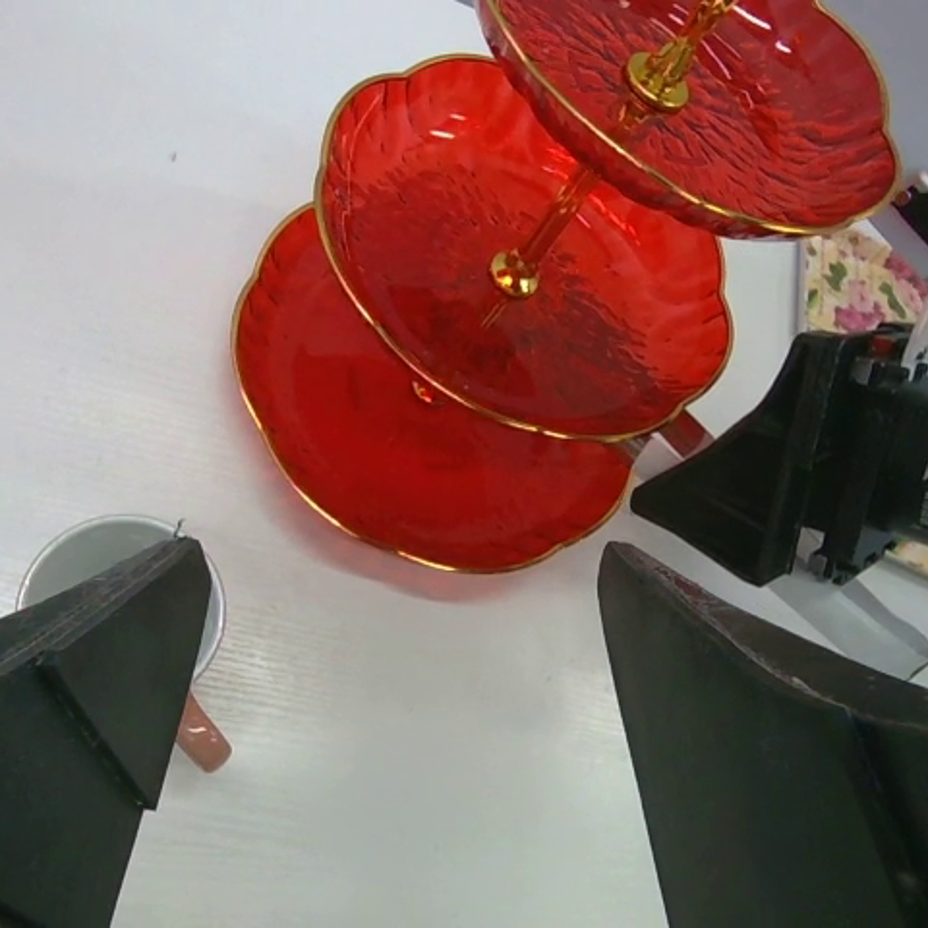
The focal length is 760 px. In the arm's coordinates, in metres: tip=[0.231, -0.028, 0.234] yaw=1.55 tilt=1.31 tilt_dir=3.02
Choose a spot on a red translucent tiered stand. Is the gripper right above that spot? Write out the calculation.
Red translucent tiered stand: at (492, 304)
Spot straight below the gripper: (243, 690)
Gap right in the picture ≈ 0.079 m
Gap up in the picture ≈ 0.158 m
Picture right, in the arm's axes = (cos(yaw), sin(yaw)) = (cos(1.55), sin(1.55)) = (0.021, 1.000)
Picture up, in the arm's axes = (-sin(yaw), cos(yaw)) = (-1.000, 0.021)
Move = gap right * picture right + gap up * picture up = 0.079 * (0.021, 1.000) + 0.158 * (-1.000, 0.021) = (-0.156, 0.082) m
Goal = tip + move = (0.231, -0.028) + (-0.156, 0.082) = (0.075, 0.054) m
Distance to move = sqrt((-0.156)^2 + 0.082^2) = 0.176 m
Lined up (within 0.02 m)? 0.176 >= 0.02, so no
